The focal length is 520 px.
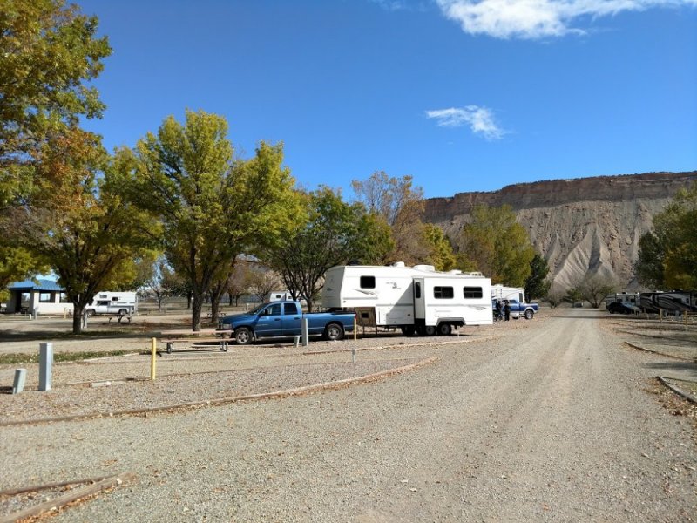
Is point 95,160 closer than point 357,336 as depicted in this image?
Yes

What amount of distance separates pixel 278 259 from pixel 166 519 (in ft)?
99.7

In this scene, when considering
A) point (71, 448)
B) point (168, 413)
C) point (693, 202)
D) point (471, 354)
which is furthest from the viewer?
point (693, 202)

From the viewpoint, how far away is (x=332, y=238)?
3362 centimetres

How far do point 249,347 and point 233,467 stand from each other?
14.0 m

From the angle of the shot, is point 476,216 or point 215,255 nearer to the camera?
point 215,255

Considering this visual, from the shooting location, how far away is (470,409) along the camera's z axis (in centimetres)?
810

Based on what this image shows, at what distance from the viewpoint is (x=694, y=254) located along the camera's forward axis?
36688mm

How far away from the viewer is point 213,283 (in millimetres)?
34031

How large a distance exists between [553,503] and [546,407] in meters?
4.05

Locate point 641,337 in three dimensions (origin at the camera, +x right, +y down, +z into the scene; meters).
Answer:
(13.45, 3.50, 23.73)

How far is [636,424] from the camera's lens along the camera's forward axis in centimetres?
719

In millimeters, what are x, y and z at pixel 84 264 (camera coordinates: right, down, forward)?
(-13106, 152, 25734)

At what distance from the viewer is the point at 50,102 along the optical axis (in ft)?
46.2

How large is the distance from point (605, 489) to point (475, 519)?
1.52 metres

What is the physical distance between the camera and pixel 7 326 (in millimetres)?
32719

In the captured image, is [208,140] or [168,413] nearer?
[168,413]

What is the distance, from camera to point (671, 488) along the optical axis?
480cm

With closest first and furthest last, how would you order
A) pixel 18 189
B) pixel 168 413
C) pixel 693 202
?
pixel 168 413 < pixel 18 189 < pixel 693 202

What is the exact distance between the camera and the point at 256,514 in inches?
165

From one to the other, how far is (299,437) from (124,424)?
2605 millimetres

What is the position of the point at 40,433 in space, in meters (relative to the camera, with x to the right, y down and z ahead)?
(-4.04, 2.26, 6.79)

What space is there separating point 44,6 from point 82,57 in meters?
1.48
